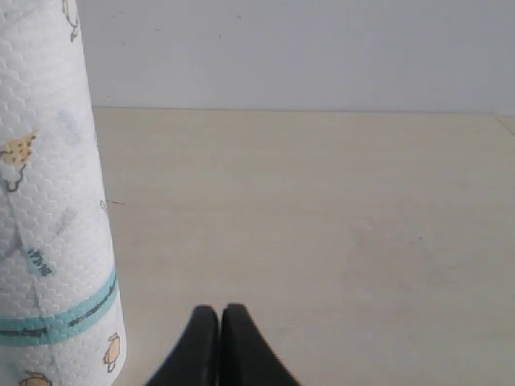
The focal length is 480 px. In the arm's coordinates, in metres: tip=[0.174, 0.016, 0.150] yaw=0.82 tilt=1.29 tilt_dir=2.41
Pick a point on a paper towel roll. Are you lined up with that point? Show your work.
Paper towel roll: at (9, 168)
Going straight down, the gripper lands: below the picture
Offset right in the picture ≈ -0.090 m
Offset up in the picture ≈ 0.097 m
Picture right, in the arm's axes = (cos(yaw), sin(yaw)) = (cos(0.82), sin(0.82)) = (0.682, 0.731)
Picture up, in the arm's axes = (-sin(yaw), cos(yaw)) = (-0.731, 0.682)
Move = offset right × picture right + offset up × picture up = -0.090 × (0.682, 0.731) + 0.097 × (-0.731, 0.682) = (-0.132, 0.000) m
Target = tip + move = (0.174, 0.016) + (-0.132, 0.000) = (0.042, 0.016) m
Length of the move = √((-0.132)² + 0.000²) = 0.132 m
Lined up (within 0.02 m)? 0.132 ≥ 0.02, so no
